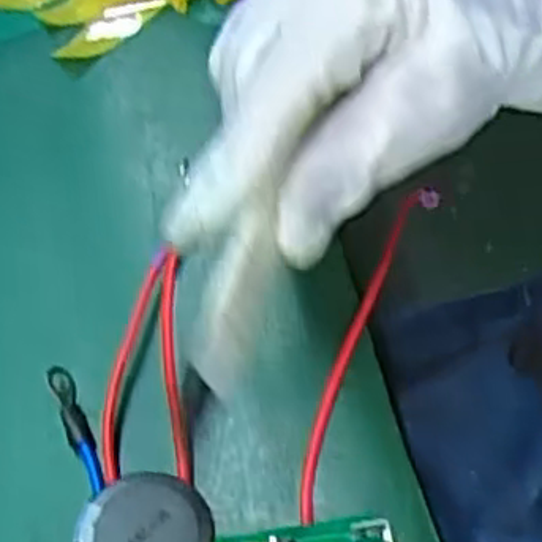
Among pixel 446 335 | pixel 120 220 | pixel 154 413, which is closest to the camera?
pixel 154 413

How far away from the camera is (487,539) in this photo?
37.8cm

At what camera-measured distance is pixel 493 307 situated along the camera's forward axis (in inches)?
20.35

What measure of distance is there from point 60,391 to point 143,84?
12.6 centimetres

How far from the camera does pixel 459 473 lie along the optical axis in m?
0.383

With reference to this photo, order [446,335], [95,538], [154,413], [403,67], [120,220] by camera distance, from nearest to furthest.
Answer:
1. [95,538]
2. [403,67]
3. [154,413]
4. [120,220]
5. [446,335]

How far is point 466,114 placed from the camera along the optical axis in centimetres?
29.9

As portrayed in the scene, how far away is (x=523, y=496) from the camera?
0.386 meters

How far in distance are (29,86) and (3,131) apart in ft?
0.073

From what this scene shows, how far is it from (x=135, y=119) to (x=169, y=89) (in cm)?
1.8

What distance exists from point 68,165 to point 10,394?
9.1 centimetres

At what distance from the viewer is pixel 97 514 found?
0.841 feet

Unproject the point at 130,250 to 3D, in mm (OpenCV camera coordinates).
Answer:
(-51, -7, 370)

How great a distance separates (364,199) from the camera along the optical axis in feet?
0.982

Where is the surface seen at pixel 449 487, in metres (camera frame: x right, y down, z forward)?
(0.068, 0.082, 0.380)

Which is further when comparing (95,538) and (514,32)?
(514,32)

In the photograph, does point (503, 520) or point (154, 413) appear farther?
point (503, 520)

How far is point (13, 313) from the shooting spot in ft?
1.191

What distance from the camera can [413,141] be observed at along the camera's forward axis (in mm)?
294

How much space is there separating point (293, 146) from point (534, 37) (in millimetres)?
90

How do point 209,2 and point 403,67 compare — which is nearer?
point 403,67

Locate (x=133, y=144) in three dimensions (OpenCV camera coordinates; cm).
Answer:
(-5.2, -4.8, 38.5)

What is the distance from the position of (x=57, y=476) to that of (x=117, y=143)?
127 millimetres
